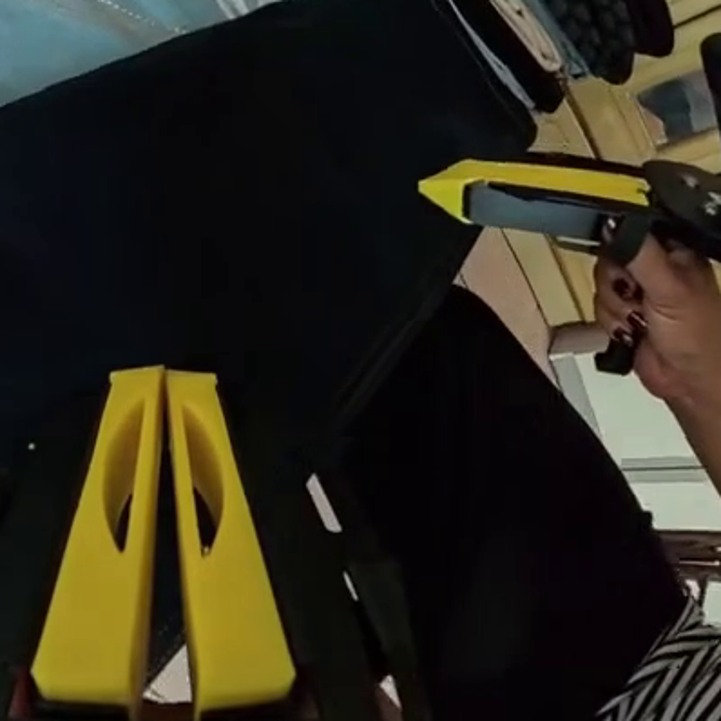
Estimate the camera's range to the spot at (x=60, y=183). (in meters) Round it. Reply in plain English. -> The spot at (x=60, y=183) lies at roughly 0.24 meters from the camera.
what depth is the spot at (x=307, y=343) at
(in meters) Round it. Reply in plain English. -> The distance between the lens and the spot at (x=307, y=343) is 0.34 meters.
Give me the range from the camera to the spot at (x=522, y=9). (in meters) Round it. Reply in plain English. -> Measured from the camera, the spot at (x=522, y=9) is 0.64 meters away.
How far into the scene is the spot at (x=265, y=316), counting from the camera in meters? Round it. Reply in plain English. -> The range from the camera to the spot at (x=265, y=316) is 0.32 meters.
